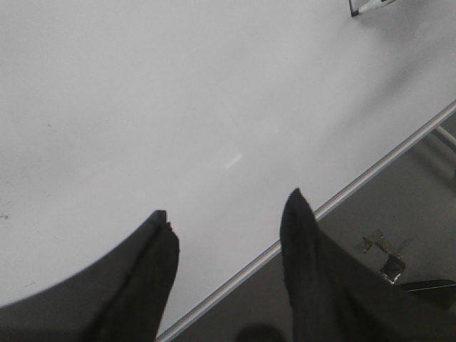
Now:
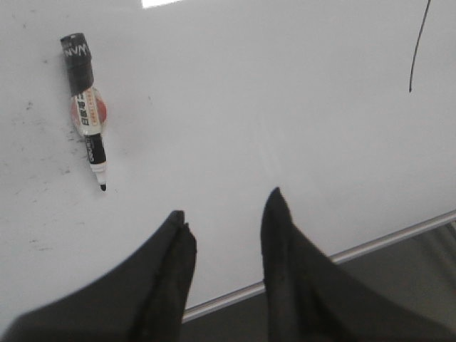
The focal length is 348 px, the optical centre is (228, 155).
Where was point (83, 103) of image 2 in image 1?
out of view
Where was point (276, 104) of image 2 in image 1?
[199, 83]
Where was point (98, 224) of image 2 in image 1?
[42, 282]
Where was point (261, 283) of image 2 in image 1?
[248, 267]
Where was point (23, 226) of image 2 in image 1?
out of view
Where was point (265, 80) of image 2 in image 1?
[177, 59]
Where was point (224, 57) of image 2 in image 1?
[116, 48]
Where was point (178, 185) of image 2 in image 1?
[119, 209]
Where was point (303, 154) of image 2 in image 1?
[249, 126]
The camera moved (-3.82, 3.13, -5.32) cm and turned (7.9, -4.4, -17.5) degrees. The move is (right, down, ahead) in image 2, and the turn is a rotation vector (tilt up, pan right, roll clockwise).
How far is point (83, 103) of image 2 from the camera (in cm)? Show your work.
Same point in image 1: out of view, so can't triangulate
Depth ≈ 29.5 cm
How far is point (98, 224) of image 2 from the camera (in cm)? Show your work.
Same point in image 1: (42, 282)
Lens distortion: small
Without the rotation = (42, 282) rotated by (-7.9, 4.4, 17.5) degrees = (30, 272)
Shift in x = 30 - 98 = -68 px
Pixels from centre = 30 - 228 = -198 px
Depth = (focal length · move right - pixels from centre · move ahead) / shift = (348 · (-3.82) - (-198) · (-5.32)) / (-68) = (-1329.36 - 1053.36) / (-68) = -2382.72 / (-68) = 35.0 cm
